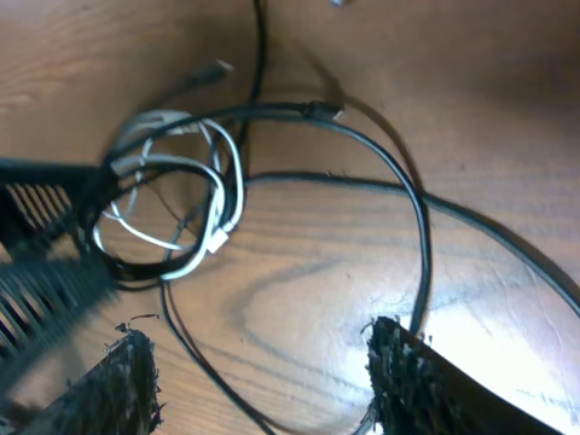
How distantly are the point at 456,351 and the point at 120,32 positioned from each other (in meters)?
0.36

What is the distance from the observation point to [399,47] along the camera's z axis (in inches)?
8.72

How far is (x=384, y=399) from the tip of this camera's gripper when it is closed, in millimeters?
35

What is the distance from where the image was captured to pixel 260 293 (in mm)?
276

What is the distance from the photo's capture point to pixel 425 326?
0.729 ft

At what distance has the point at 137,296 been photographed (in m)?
0.34

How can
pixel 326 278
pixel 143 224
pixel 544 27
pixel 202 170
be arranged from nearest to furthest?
pixel 544 27, pixel 326 278, pixel 202 170, pixel 143 224

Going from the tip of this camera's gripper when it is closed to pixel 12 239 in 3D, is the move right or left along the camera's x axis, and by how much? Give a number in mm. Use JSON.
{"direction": "left", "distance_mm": 137}

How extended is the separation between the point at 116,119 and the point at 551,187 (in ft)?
1.08

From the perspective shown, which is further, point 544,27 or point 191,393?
point 191,393

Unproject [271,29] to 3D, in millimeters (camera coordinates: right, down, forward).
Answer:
(-13, -126, 261)

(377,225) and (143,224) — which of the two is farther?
(143,224)

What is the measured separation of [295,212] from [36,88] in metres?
0.37

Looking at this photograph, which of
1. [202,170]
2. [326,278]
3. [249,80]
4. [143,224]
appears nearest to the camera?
[326,278]

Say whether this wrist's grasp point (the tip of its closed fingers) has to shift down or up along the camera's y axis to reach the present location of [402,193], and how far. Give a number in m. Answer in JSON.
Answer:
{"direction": "up", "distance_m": 0.047}

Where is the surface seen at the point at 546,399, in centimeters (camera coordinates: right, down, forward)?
(12.0, 8.6, 19.7)

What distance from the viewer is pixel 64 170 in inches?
7.49

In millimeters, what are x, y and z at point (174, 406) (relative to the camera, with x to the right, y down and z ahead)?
(-99, 162, 327)

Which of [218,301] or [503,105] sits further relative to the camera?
[218,301]

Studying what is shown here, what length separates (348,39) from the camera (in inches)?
9.26

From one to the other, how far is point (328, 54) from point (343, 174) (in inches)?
2.92

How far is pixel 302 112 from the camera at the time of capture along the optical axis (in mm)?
252

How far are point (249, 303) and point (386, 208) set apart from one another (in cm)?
11.9

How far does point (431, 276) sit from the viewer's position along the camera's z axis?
8.62 inches

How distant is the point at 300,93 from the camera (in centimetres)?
25.3

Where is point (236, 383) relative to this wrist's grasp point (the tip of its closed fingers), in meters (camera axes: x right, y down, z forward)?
(-0.031, 0.090, 0.197)

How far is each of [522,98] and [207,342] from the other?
257 millimetres
